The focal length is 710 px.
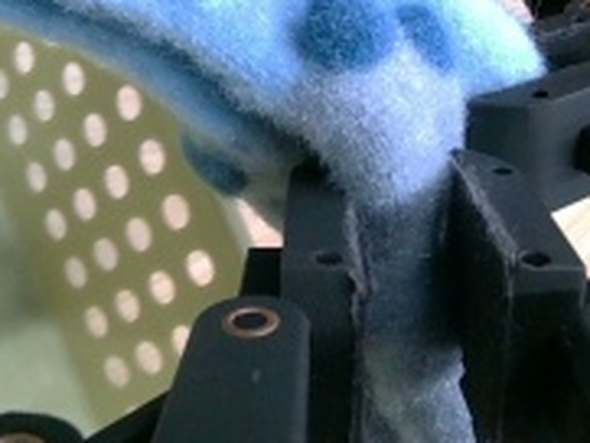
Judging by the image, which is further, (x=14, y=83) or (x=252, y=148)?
(x=14, y=83)

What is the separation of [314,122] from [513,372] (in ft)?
0.121

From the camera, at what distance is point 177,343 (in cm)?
18.7

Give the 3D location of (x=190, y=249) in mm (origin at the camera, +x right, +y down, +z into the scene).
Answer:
(-25, 7, 177)

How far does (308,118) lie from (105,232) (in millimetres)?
122

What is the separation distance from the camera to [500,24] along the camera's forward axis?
106mm

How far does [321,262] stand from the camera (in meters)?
0.075

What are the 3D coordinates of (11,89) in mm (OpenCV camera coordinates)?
(-81, -38, 206)

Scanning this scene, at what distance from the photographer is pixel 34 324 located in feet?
0.709

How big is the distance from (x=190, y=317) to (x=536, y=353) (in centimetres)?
12.5

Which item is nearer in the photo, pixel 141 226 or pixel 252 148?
pixel 252 148

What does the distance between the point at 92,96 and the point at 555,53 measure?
116 mm

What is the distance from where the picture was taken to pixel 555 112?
112 mm

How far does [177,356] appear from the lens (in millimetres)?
188

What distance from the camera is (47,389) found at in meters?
0.212

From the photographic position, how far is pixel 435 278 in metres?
0.091

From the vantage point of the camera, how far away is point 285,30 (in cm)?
8.4

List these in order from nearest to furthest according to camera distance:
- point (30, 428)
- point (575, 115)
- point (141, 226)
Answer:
point (30, 428)
point (575, 115)
point (141, 226)

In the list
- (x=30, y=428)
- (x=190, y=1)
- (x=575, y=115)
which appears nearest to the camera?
(x=30, y=428)

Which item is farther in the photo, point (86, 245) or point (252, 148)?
point (86, 245)

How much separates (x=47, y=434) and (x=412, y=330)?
4.7 cm

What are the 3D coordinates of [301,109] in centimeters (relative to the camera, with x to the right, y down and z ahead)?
(0.1, -1.4, 8.5)

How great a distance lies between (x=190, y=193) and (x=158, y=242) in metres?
0.018
